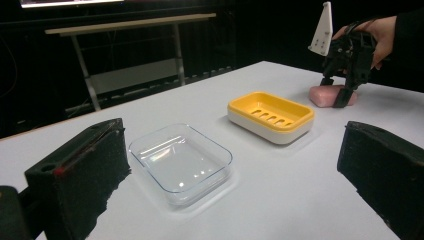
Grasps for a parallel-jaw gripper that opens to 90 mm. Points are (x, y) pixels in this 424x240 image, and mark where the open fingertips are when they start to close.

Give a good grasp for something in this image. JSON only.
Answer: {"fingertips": [[139, 179], [158, 170]]}

